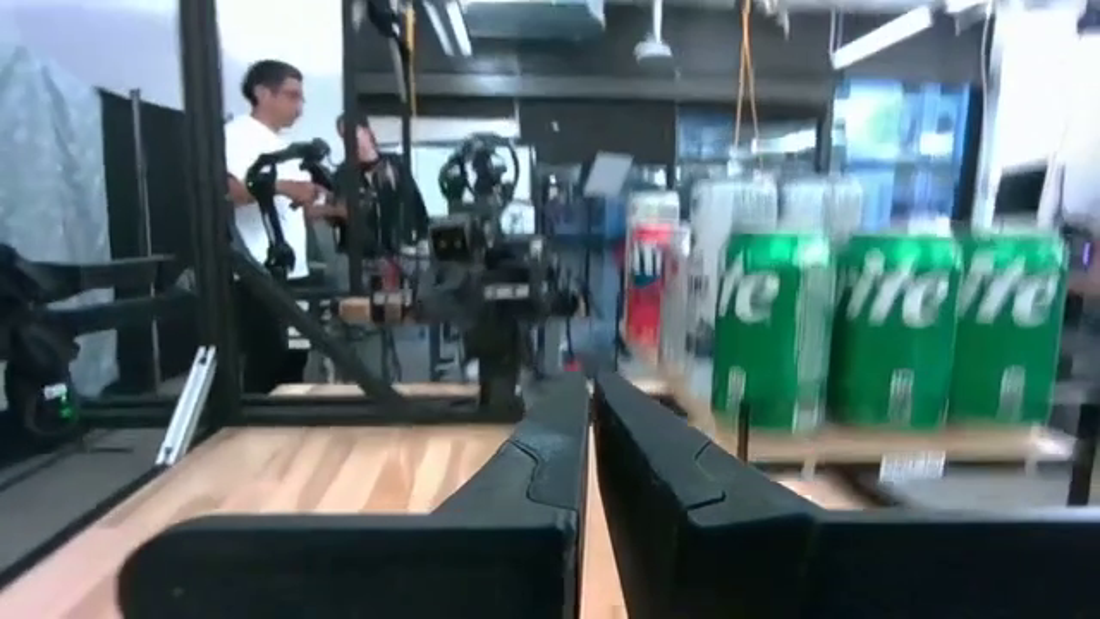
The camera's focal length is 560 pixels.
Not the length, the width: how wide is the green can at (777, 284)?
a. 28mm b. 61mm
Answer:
b
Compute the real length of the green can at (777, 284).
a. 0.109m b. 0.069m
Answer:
a
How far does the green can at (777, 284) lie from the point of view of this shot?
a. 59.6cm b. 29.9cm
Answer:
b
